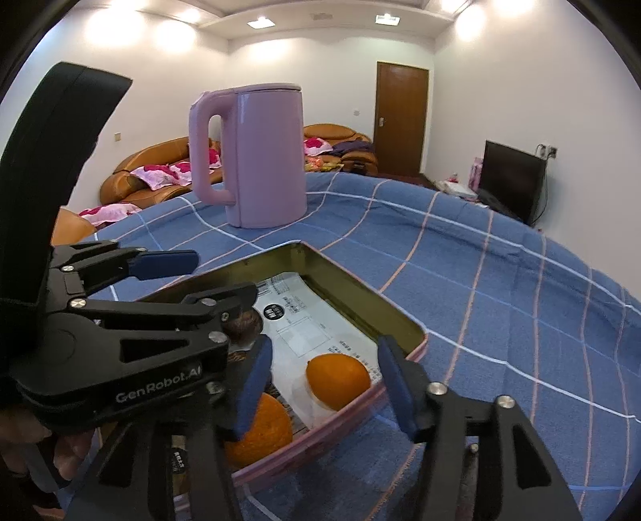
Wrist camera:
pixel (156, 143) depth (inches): 86.2
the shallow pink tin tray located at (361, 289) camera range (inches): 7.1
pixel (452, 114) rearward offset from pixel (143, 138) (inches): 17.3
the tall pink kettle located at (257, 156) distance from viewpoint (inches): 11.8
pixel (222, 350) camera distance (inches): 3.2
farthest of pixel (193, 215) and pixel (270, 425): pixel (193, 215)
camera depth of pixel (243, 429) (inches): 2.5
